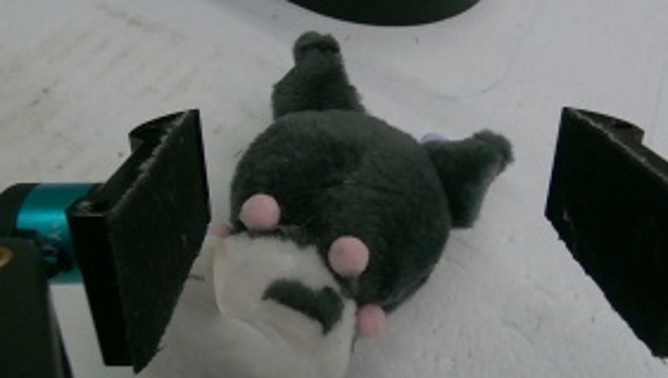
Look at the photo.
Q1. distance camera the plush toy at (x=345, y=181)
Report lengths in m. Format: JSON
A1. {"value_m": 0.137}

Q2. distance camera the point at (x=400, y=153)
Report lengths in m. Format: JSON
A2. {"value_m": 0.148}

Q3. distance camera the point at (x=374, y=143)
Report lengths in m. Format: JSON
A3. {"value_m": 0.146}

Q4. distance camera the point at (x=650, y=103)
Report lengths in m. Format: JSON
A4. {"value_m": 0.248}

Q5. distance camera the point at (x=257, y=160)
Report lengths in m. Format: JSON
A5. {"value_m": 0.145}

